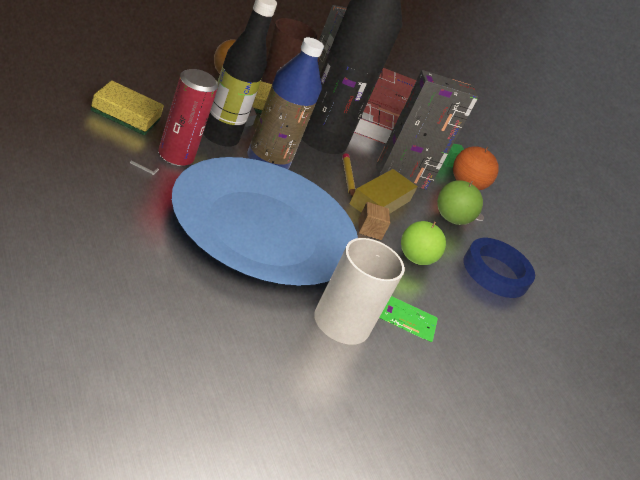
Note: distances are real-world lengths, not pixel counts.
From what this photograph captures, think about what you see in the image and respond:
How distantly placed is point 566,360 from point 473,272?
0.182 meters

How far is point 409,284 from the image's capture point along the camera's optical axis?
1.194 m

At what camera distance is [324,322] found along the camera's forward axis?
3.439 feet

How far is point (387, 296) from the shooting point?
1.018 m

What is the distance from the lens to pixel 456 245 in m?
1.316

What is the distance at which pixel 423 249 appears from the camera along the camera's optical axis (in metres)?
1.201

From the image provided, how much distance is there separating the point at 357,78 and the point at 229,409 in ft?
1.991

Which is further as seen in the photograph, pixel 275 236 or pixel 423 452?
pixel 275 236

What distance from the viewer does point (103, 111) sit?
1238 mm

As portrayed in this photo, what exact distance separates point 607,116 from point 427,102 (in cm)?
83.7

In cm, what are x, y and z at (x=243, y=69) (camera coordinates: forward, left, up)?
(121.8, 11.0, 24.4)

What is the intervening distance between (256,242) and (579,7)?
1.847 m

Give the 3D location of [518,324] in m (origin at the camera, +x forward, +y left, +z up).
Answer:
(1.214, -0.284, -0.121)

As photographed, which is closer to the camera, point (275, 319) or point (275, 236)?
point (275, 319)

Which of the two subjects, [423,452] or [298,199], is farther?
[298,199]

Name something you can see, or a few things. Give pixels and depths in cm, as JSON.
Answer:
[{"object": "bottle", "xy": [240, 78], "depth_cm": 122.7}, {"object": "sponge", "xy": [127, 107], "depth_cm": 123.1}]

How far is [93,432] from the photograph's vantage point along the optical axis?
0.825 meters

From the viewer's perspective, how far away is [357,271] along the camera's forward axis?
99.1 cm
